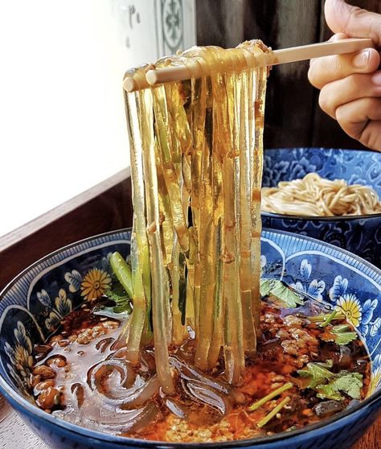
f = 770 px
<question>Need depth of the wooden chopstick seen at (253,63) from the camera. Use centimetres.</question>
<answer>38.3 cm.</answer>
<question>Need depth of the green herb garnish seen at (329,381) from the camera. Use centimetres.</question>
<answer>39.1 cm.</answer>
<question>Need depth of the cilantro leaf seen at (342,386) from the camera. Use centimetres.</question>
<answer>38.7 cm.</answer>
